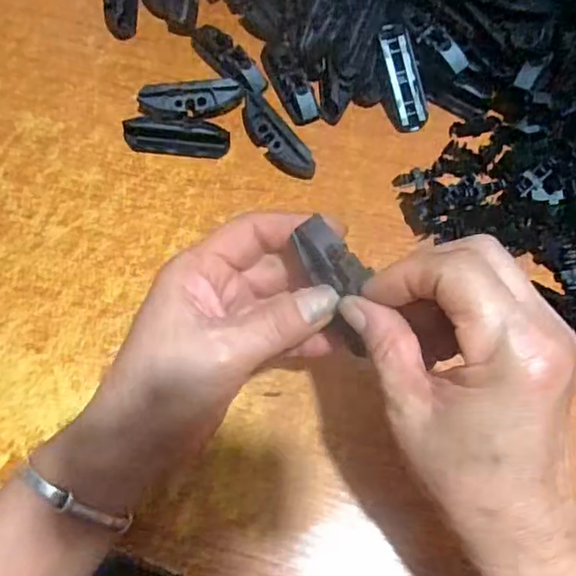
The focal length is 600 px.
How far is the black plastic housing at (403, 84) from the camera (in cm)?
41.9
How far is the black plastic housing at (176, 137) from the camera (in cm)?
41.2
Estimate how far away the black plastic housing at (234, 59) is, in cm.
43.4
